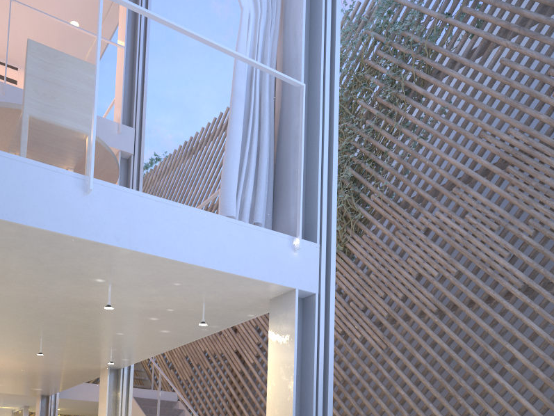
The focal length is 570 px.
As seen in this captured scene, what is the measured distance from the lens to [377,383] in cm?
368

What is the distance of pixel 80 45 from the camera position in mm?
4884

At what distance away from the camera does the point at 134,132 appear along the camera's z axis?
3.89 metres

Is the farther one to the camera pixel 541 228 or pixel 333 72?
pixel 541 228

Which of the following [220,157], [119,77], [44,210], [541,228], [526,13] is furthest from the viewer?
[220,157]

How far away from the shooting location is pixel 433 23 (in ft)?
14.6

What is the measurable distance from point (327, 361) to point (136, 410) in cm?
368

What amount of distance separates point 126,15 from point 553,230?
2860 mm

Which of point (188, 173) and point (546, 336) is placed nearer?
point (546, 336)

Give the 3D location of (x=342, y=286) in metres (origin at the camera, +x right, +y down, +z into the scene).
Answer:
(0.47, 0.54, 4.21)

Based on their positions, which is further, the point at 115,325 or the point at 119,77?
the point at 119,77

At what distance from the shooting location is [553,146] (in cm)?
337

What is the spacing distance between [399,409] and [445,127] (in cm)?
311

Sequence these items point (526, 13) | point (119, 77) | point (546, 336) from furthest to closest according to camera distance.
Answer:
point (119, 77), point (526, 13), point (546, 336)

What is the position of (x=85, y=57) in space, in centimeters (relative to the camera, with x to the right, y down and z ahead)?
(-147, -108, 499)

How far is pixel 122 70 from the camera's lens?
3.98 m

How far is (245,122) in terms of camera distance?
2124mm

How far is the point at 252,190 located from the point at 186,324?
0.63 metres

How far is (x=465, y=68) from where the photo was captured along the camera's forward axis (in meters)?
4.10

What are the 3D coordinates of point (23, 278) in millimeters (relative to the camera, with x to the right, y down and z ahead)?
(-786, 203, 1791)

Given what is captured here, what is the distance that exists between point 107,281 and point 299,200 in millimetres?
653

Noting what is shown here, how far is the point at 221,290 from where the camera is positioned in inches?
73.3

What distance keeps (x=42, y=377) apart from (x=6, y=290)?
6.85 ft
